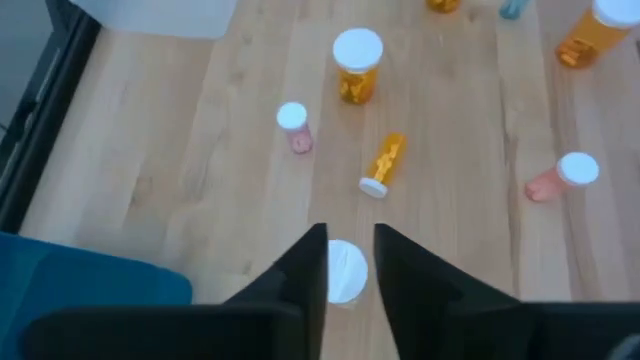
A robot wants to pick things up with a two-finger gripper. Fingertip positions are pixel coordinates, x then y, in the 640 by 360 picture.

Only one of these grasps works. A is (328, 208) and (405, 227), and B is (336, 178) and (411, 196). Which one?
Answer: B

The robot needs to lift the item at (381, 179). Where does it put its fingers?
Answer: [[371, 206], [397, 128]]

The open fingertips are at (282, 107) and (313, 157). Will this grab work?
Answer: Yes

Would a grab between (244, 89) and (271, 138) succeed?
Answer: No

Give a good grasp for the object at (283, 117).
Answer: [[273, 139], [320, 123]]

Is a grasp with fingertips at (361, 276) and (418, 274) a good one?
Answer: No

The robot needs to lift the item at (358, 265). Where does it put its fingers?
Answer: [[321, 272], [377, 272]]

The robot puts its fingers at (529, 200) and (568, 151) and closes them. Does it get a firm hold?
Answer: Yes

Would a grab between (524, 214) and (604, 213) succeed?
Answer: No

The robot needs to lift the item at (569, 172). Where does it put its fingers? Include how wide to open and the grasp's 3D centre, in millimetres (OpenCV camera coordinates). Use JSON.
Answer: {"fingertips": [[538, 157], [575, 204]], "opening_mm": 48, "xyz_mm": [199, -2, 273]}

